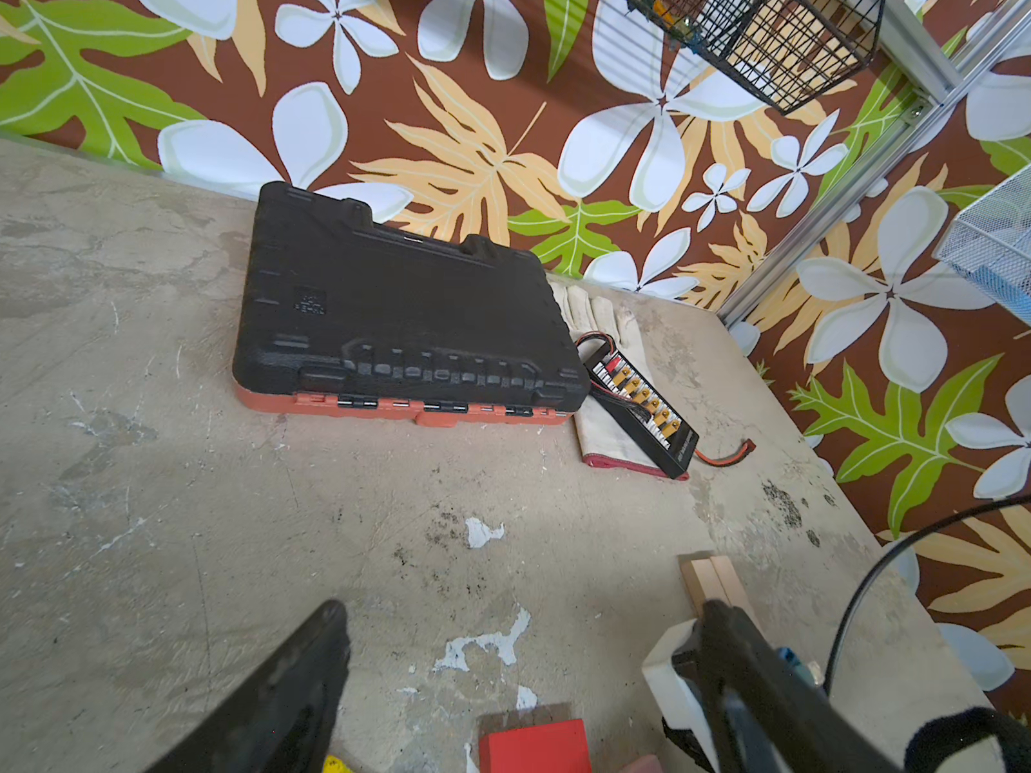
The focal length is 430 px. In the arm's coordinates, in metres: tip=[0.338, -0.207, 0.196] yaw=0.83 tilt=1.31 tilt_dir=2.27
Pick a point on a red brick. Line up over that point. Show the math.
Red brick: at (534, 745)
Spot straight below the gripper: (350, 767)
Offset right in the picture ≈ 0.091 m
Offset up in the picture ≈ 0.010 m
Picture right, in the arm's axes = (cos(yaw), sin(yaw)) = (cos(0.83), sin(0.83)) = (0.675, 0.738)
Picture up, in the arm's axes = (-sin(yaw), cos(yaw)) = (-0.738, 0.675)
Move = offset right * picture right + offset up * picture up = 0.091 * (0.675, 0.738) + 0.010 * (-0.738, 0.675) = (0.054, 0.074) m
Target = tip + move = (0.338, -0.207) + (0.054, 0.074) = (0.392, -0.133) m
Length of the move = sqrt(0.054^2 + 0.074^2) = 0.092 m
Lined up already (within 0.02 m)? 0.092 >= 0.02, so no
